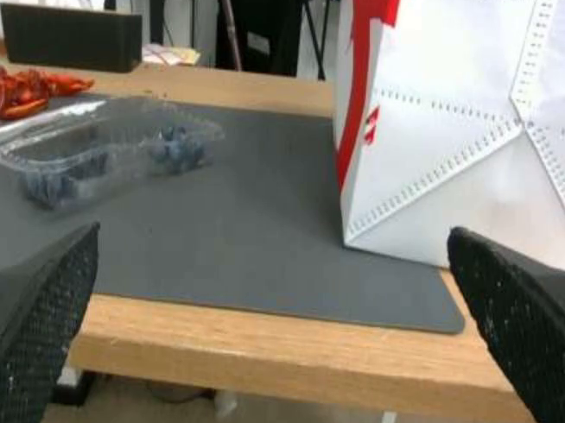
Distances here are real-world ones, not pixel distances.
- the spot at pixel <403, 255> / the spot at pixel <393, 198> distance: 3.8 centimeters
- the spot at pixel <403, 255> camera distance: 33.6 centimeters
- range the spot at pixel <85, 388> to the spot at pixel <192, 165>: 95.8 centimeters
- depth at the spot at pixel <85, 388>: 115.3 centimeters
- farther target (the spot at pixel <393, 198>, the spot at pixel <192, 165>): The spot at pixel <192, 165>
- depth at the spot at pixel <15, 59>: 71.3 centimeters
